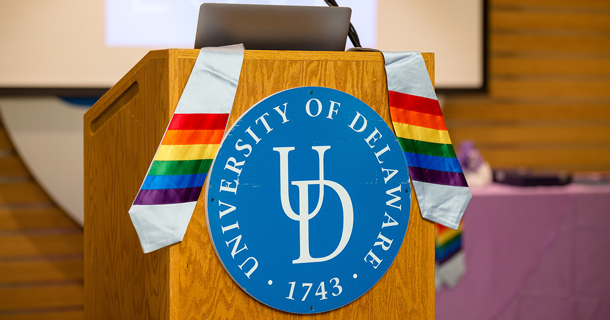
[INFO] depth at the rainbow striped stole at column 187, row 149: 1382 mm.
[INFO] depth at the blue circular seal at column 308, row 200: 1460 mm.
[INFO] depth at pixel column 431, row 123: 1576 mm.
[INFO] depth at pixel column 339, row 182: 1479 mm.
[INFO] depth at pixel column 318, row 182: 1465 mm.
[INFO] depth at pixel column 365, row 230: 1491 mm.
